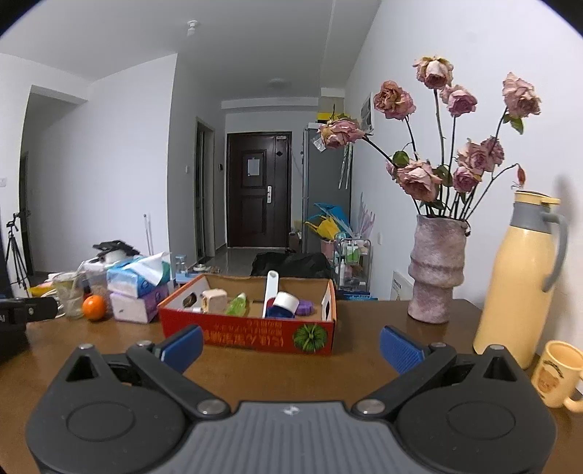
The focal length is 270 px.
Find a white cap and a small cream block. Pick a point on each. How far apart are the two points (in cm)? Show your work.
White cap: pixel (286, 301), depth ≈ 49.0 cm
Small cream block: pixel (213, 300), depth ≈ 50.0 cm
Gap in the image plane ≈ 14.0 cm
Depth gap = 50.0 - 49.0 = 1.0 cm
Distance = √(gap in the image plane² + depth gap²) = √(14.0² + 1.0²) = 14.0 cm
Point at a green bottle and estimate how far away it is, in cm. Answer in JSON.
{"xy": [237, 304], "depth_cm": 61.2}
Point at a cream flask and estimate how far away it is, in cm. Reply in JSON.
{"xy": [521, 277], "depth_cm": 32.9}
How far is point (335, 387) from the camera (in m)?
0.37
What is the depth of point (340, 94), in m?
3.25
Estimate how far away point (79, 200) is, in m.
2.55
